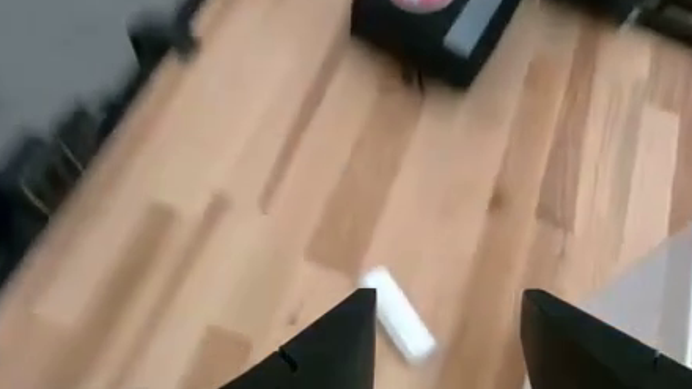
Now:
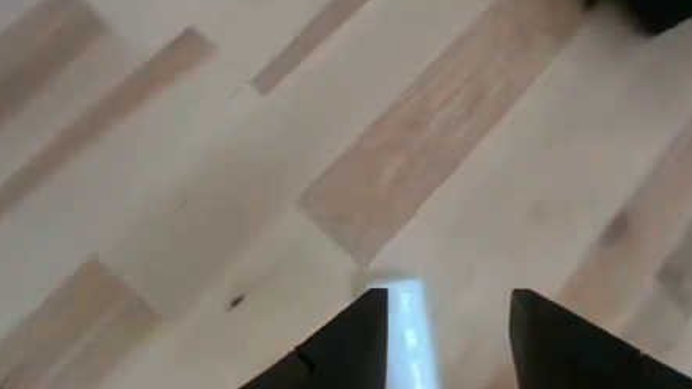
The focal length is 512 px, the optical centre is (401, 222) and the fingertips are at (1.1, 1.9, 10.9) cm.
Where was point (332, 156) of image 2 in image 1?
[313, 227]
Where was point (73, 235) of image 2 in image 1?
[193, 320]
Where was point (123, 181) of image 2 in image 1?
[210, 285]
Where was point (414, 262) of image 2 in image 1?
[381, 262]
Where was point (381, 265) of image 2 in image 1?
[365, 270]
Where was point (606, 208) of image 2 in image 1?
[484, 193]
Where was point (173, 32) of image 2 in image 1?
[207, 199]
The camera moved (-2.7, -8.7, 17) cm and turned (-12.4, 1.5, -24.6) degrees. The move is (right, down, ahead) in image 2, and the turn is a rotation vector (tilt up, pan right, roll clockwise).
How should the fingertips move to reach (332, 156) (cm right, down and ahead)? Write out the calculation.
Match in image 1: (313, 227)
Lens distortion: small
Corrected for the turn = (313, 227) rotated by (12.4, -1.5, 24.6) degrees = (327, 76)
Disparity in y = 76 - 156 = -80 px
Pixels from centre = 76 - 222 = -146 px
Depth = (focal length * move down - pixels from centre * move ahead) / disparity = (512 * (-8.7) - (-146) * 17) / (-80) = (-4454.4 - (-2482)) / (-80) = -1972.4 / (-80) = 24.7 cm
Right of the camera = (x - centre x) * depth / focal length = (332 - 401) * 24.7 / 512 = -3.3 cm
Down from the camera = (y - centre y) * depth / focal length = (156 - 222) * 24.7 / 512 = -3.2 cm
From the fingertips = (right, down, depth) - fingertips = (-3.3, -3.2, 24.7) - (1.1, 1.9, 10.9) = (-4.4, -5.1, 13.8) cm
If I closed now, would that point be between the fingertips? no
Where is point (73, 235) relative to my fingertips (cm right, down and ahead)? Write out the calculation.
Match in image 1: (193, 320)
Lens distortion: small
Corrected for the turn = (193, 320) rotated by (12.4, -1.5, 24.6) degrees = (179, 113)
Disparity in y = 113 - 235 = -122 px
Pixels from centre = 113 - 222 = -109 px
Depth = (focal length * move down - pixels from centre * move ahead) / disparity = (512 * (-8.7) - (-109) * 17) / (-122) = (-4454.4 - (-1853)) / (-122) = -2601.4 / (-122) = 21.3 cm
Right of the camera ≈ -13.8 cm
Down from the camera ≈ 0.5 cm
From the fingertips = (right, down, depth) - fingertips = (-13.8, 0.5, 21.3) - (1.1, 1.9, 10.9) = (-14.9, -1.4, 10.4) cm
If I closed now, would that point be between the fingertips? no
